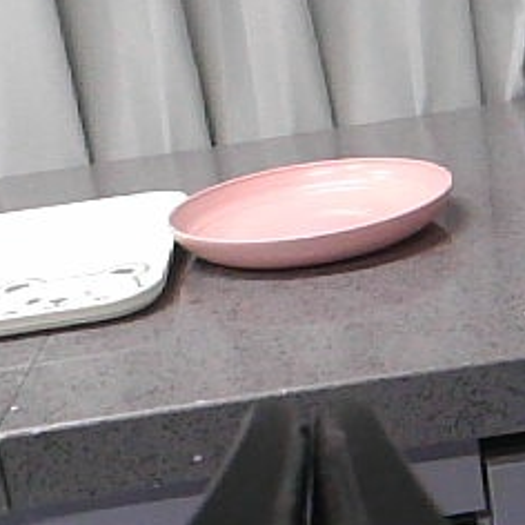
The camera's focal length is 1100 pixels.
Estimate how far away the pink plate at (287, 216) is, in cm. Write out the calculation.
Real size ~ 19.0 cm
Opposite edges: (174, 233), (447, 194)
Apparent size = sqrt((447 - 174)**2 + (233 - 194)**2) = 276 px
Depth = focal length * real size / apparent size = 1100 * 19.0 / 276 = 75.7 cm
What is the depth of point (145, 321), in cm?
64.2
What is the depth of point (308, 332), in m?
0.59
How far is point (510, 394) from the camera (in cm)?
52.4
